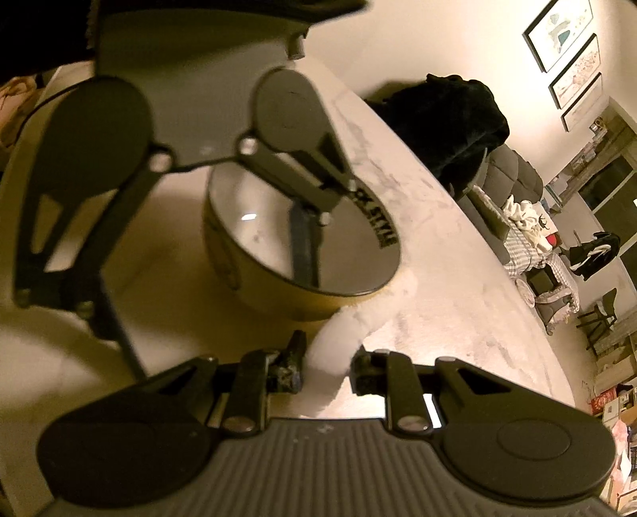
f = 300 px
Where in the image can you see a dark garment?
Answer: column 450, row 123
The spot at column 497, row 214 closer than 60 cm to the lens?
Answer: no
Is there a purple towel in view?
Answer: no
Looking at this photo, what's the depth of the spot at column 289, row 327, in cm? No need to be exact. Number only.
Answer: 19
